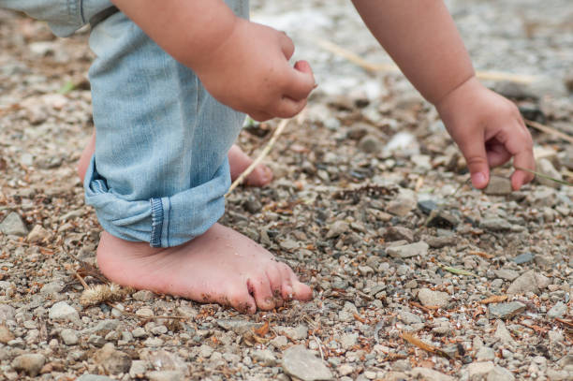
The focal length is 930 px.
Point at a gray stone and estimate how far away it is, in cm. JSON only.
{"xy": [408, 250], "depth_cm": 62.5}
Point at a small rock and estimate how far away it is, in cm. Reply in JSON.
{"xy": [506, 310], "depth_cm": 55.6}
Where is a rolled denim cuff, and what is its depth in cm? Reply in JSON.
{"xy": [158, 211], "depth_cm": 55.5}
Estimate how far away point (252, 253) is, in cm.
58.9
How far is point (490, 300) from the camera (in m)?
0.569
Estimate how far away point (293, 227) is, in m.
0.663
